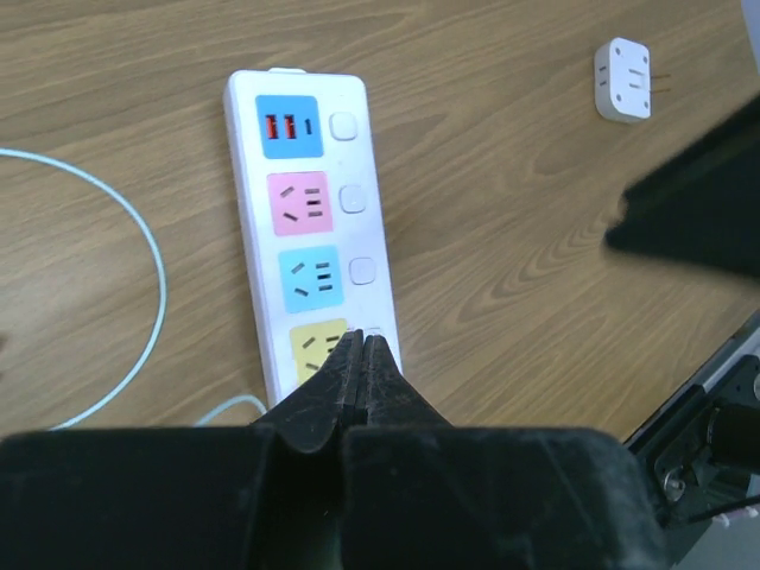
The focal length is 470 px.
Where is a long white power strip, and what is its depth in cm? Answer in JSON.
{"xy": [299, 131], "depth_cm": 25.4}
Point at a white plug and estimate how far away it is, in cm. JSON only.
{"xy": [621, 59], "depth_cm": 39.2}
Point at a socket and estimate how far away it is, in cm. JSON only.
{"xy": [310, 270], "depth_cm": 25.7}
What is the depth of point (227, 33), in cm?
26.6
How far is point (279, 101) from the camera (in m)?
0.25
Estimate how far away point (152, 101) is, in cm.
24.9
